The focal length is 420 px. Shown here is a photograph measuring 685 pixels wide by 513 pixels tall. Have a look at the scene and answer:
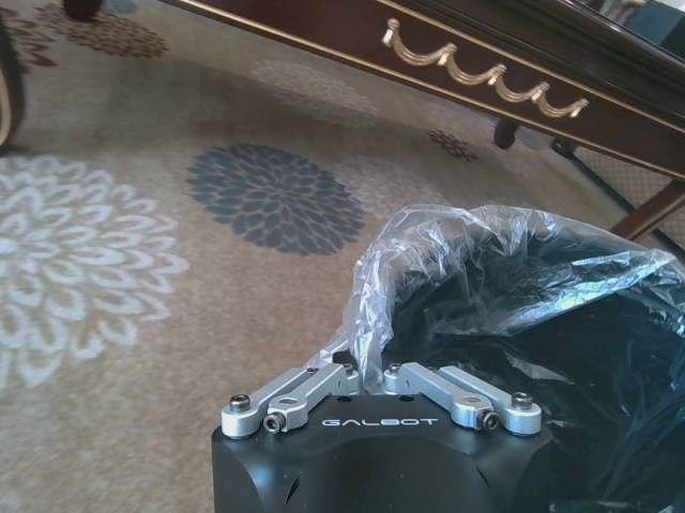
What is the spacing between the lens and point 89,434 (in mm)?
429

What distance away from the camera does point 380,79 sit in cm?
176.4

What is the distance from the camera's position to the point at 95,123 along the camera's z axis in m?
0.807

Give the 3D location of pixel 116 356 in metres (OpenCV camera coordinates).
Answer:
(-0.271, 0.112, 0.498)

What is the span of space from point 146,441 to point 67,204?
0.399 meters

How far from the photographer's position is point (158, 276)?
1.988 ft

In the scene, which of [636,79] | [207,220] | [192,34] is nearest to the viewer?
[207,220]

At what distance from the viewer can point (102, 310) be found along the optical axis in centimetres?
53.3

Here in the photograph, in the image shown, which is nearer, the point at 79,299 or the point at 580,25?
the point at 79,299

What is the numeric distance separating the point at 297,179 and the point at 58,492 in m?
0.703

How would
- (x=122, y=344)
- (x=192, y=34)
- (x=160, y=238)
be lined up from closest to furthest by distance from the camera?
(x=122, y=344)
(x=160, y=238)
(x=192, y=34)

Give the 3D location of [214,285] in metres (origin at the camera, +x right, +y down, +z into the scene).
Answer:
(-0.195, 0.035, 0.634)

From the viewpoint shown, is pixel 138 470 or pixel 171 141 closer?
pixel 138 470

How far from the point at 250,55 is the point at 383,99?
507 millimetres

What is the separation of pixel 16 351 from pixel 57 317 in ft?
0.182

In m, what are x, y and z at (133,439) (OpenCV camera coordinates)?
(-0.222, 0.187, 0.441)

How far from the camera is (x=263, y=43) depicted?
5.011 feet

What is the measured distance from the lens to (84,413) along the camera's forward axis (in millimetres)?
442

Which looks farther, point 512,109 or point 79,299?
point 512,109

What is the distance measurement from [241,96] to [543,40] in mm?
755

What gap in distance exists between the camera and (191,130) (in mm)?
921

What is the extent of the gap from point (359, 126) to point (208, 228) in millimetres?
745

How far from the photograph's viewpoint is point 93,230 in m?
0.621
